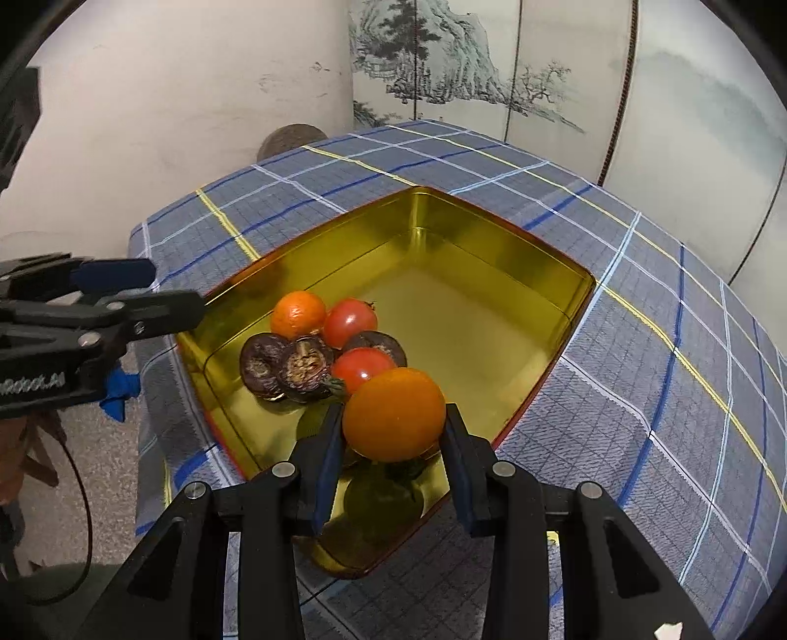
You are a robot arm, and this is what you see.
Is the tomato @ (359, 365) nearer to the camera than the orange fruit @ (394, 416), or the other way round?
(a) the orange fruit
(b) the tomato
a
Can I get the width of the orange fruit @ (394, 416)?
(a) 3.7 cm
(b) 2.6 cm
a
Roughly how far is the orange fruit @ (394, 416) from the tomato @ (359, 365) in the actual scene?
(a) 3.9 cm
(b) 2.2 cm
a
